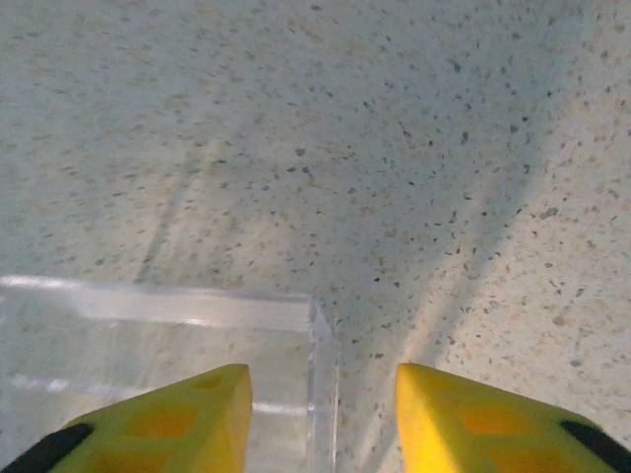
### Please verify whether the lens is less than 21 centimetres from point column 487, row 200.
yes

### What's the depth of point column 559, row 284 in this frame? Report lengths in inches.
roughly 6.1 inches

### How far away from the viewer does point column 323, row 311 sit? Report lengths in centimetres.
roughly 16.7 centimetres

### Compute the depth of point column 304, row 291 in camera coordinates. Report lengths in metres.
roughly 0.169 metres

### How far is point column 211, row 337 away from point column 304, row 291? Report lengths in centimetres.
roughly 4.7 centimetres

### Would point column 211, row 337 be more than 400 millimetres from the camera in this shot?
no

